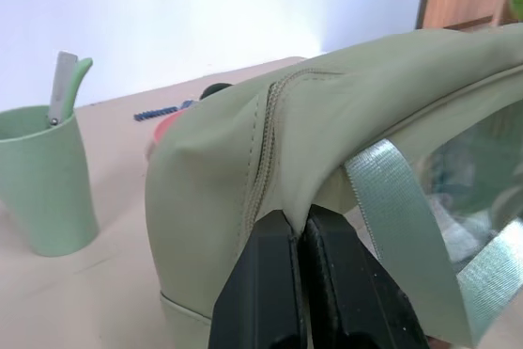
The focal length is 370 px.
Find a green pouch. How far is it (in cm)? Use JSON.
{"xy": [32, 161], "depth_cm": 25.9}
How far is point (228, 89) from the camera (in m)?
0.136
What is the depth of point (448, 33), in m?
0.149
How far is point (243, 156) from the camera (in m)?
0.116
